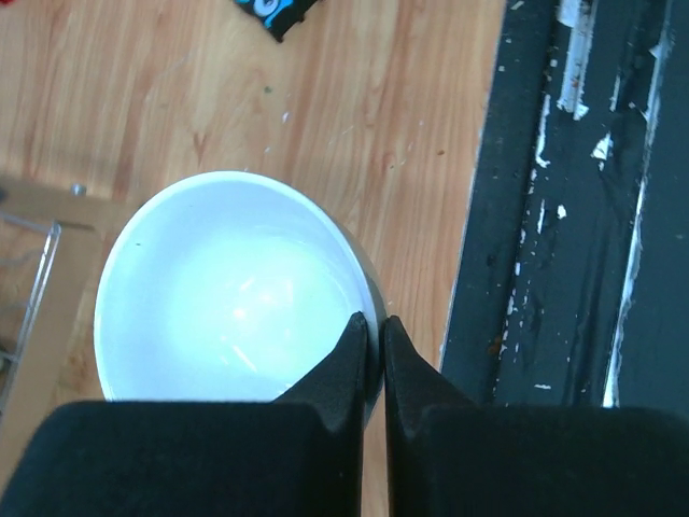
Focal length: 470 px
The picture puts point (492, 50) at a depth of 29.0 centimeters.
The range from the camera to point (495, 127) is 29.0 centimeters.
Point (440, 156) has a depth from the camera of 29.5 centimeters.
From the camera's viewpoint, the closer of point (623, 177) and point (104, 204) is point (623, 177).
The direct distance between point (104, 204) and point (336, 81) works out to 17.6 centimeters.
Point (47, 191) sits 28.3 centimeters from the camera.
The distance from the camera to point (336, 81) comes out to 32.2 centimeters.
